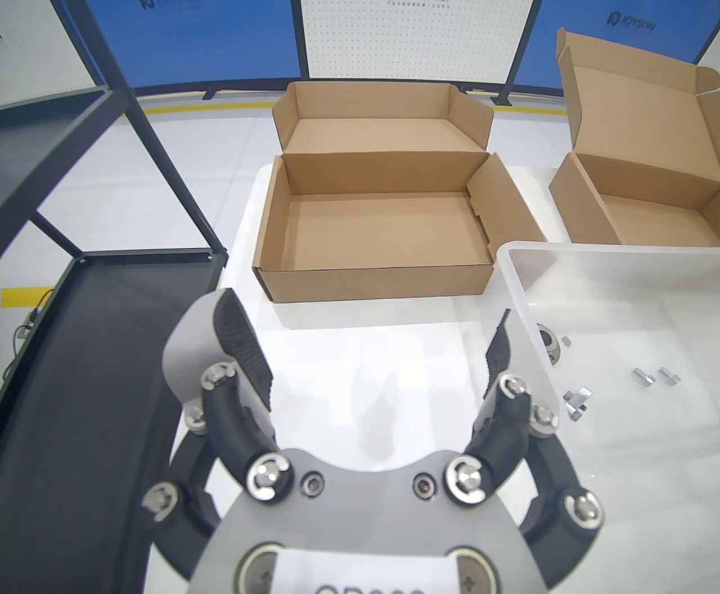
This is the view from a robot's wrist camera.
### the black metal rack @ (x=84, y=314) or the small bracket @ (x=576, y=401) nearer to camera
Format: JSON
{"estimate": "small bracket"}

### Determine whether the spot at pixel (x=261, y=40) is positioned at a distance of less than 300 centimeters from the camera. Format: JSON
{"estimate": true}

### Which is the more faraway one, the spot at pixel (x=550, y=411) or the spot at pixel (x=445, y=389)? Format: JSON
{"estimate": "spot at pixel (x=445, y=389)"}

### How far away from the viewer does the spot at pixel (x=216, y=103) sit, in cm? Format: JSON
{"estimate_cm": 169.8}

